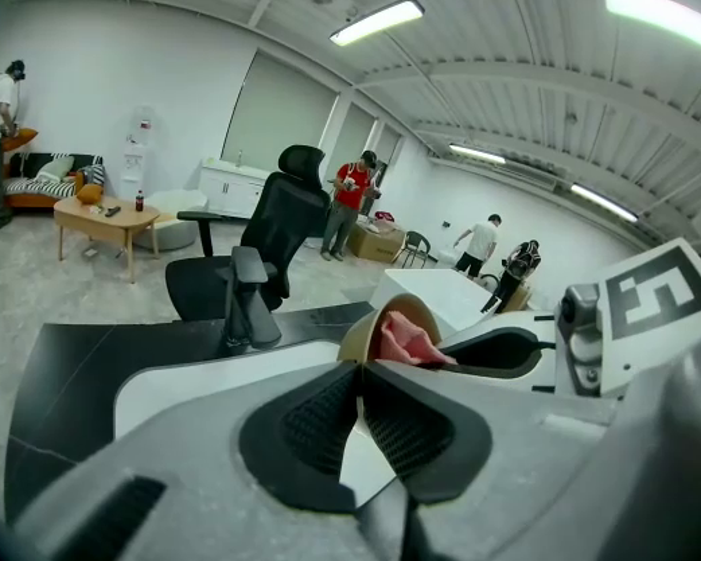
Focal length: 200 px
How far is the spot at pixel (472, 121) from where the picture was taken (m)? Leave out the unit. 2.51
Of the spot at pixel (233, 320) and the spot at pixel (355, 84), which one is farther from the camera? spot at pixel (355, 84)
What depth would a depth sensor at the camera report for the spot at pixel (187, 156) (m)? Leave out the unit. 1.97
Quick one: depth of the spot at pixel (401, 120) (m)? Leave out the unit. 3.43
What's the spatial distance between the spot at pixel (401, 120) and the spot at pixel (355, 84) (m)? Leave out the unit. 1.37
How far is the spot at pixel (187, 156) from the spot at pixel (353, 128) (m)? Leave out the unit. 2.87
Say the depth of the spot at pixel (236, 261). (in m) Leave out the unit. 0.27
